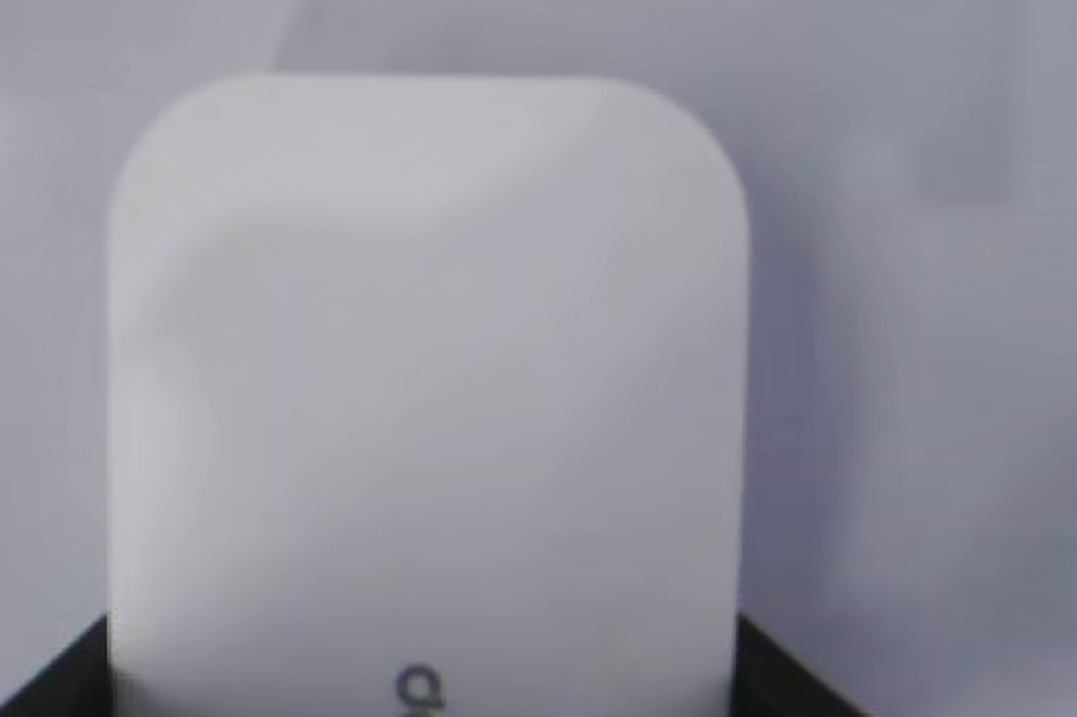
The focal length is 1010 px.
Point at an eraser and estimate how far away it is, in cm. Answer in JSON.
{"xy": [420, 411], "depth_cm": 9.3}
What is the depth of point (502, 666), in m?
0.10
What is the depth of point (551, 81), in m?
0.09
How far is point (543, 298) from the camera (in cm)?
9.4
